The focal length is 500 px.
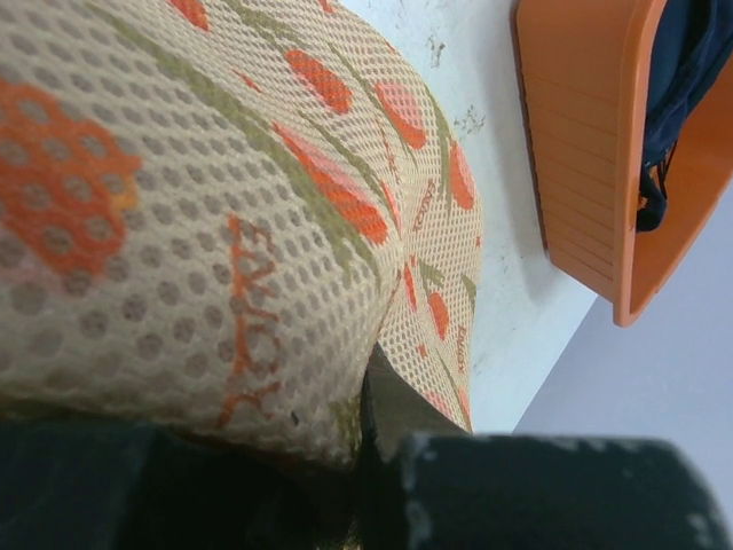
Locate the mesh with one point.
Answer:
(158, 206)

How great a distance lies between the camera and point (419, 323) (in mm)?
180

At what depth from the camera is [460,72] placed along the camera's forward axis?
1.117 ft

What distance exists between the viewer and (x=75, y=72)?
0.057 meters

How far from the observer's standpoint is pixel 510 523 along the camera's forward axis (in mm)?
29

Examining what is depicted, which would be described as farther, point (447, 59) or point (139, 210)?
point (447, 59)

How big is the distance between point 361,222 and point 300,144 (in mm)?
19

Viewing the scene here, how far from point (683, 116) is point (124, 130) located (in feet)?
1.552

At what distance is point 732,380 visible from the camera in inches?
27.46

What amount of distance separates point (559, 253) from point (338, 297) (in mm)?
490

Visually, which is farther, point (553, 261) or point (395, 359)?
point (553, 261)

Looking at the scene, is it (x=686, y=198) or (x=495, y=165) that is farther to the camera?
(x=686, y=198)

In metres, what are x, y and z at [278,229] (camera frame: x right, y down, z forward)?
(-0.013, -0.007, 0.074)

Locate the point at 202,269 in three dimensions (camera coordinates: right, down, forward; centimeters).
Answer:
(-2.0, -0.1, 6.1)

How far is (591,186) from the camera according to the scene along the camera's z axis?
1.283 feet

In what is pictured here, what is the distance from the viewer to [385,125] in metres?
0.156

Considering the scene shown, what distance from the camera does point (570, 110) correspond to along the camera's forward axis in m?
0.355

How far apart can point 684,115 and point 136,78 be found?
0.468 m
